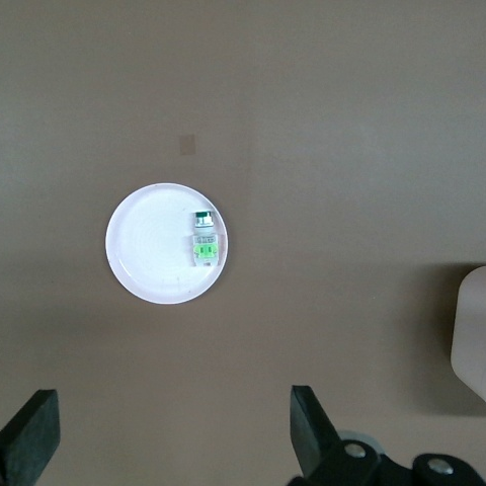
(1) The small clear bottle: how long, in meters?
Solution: 0.084m
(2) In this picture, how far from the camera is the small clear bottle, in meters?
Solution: 0.584m
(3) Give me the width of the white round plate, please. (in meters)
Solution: 0.185m
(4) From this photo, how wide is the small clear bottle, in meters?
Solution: 0.038m
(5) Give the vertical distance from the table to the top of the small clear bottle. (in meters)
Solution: 0.025m
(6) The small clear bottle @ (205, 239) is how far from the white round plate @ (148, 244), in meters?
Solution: 0.091m
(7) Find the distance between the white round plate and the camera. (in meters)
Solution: 0.609m
